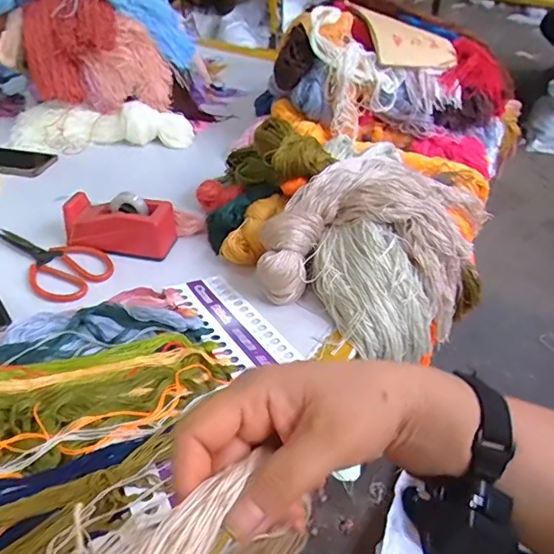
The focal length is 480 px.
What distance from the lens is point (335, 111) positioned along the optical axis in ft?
2.73

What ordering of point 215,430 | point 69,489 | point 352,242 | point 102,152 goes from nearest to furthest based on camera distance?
point 215,430
point 69,489
point 352,242
point 102,152

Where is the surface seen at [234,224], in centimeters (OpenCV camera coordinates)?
(-5.8, -7.2, 65.9)

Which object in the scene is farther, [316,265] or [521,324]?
[521,324]

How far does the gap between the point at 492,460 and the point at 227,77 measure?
4.536 feet

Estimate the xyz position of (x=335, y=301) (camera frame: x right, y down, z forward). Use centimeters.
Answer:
(7.2, 3.1, 59.0)

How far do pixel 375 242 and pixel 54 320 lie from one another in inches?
15.14

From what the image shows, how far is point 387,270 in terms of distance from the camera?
58.6 centimetres

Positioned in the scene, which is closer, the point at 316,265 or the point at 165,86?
the point at 316,265

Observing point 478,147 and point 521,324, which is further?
point 521,324

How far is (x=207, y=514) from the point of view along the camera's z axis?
0.669ft

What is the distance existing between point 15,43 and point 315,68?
599 millimetres

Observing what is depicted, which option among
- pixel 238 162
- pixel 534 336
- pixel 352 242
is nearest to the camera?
pixel 352 242

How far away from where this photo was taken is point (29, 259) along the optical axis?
0.67 m

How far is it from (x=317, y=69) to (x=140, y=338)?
55.2 centimetres

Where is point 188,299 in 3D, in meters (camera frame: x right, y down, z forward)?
(-0.113, 0.029, 0.611)

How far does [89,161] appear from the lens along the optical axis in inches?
35.49

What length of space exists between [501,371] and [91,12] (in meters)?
1.50

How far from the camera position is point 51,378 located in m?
0.47

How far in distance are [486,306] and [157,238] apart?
123.0 centimetres

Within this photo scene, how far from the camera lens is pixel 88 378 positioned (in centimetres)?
47.6

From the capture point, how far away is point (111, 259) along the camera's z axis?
0.68 metres

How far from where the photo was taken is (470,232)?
0.77 m
